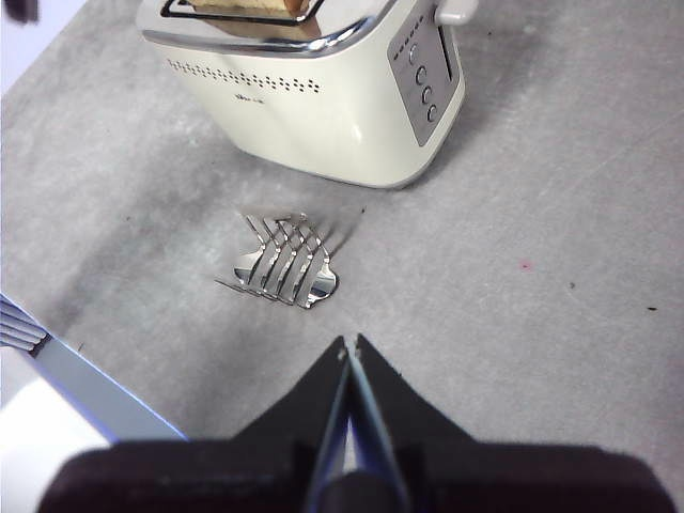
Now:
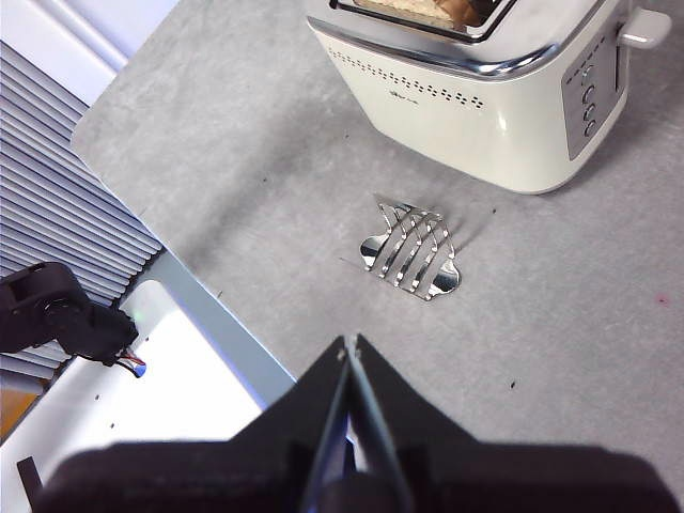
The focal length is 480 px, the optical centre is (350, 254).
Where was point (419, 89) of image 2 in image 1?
[259, 84]
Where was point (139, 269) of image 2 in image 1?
hidden
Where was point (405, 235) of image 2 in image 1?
[279, 249]
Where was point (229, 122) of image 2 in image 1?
[88, 167]
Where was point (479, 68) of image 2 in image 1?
[308, 47]
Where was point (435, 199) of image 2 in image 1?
[306, 209]
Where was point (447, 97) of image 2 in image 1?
[286, 87]
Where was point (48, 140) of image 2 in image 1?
out of view
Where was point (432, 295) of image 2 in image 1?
[311, 302]
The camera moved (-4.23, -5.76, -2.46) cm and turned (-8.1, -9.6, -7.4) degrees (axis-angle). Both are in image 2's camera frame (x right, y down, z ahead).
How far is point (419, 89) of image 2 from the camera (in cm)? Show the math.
Match in image 1: (259, 84)
Lens distortion: small
With the camera's turn undone = (259, 84) rotated by (8.1, 9.6, 7.4) degrees = (365, 0)
Parallax in y = 0 - 89 = -89 px
Pixels from centre = 0 - 254 = -254 px
Depth = (focal length * move down - pixels from centre * move ahead) / parallax = (480 * (-5.76) - (-254) * (-2.46)) / (-89) = (-2764.8 - 624.84) / (-89) = -3389.64 / (-89) = 38.1 cm
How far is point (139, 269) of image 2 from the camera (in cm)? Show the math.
Match in image 1: hidden, so can't triangulate
Estimated depth ≈ 177.2 cm
